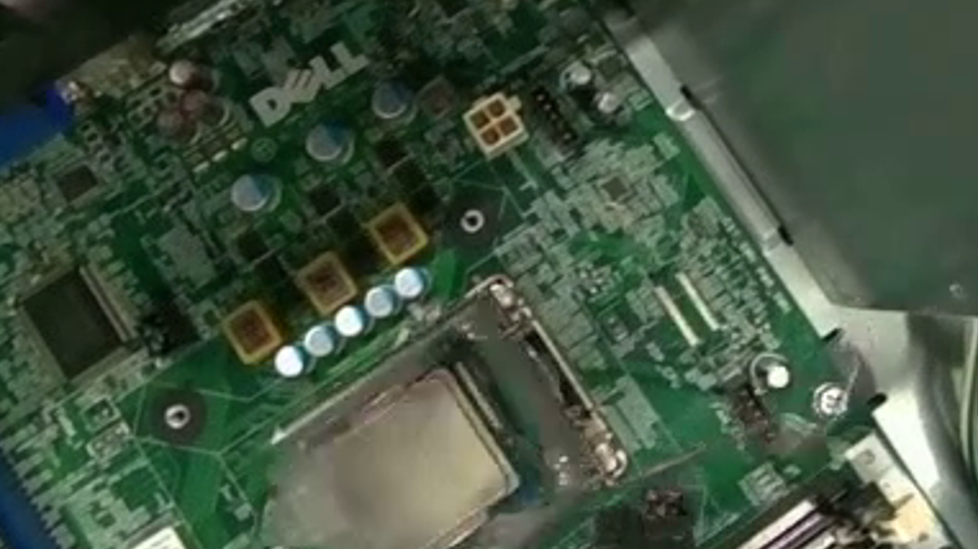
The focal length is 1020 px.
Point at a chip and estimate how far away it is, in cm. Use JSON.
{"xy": [70, 316], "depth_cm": 21.7}
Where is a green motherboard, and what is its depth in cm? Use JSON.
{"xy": [365, 288], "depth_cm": 22.1}
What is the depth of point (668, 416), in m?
0.222
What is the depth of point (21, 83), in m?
0.173
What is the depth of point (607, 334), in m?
0.224
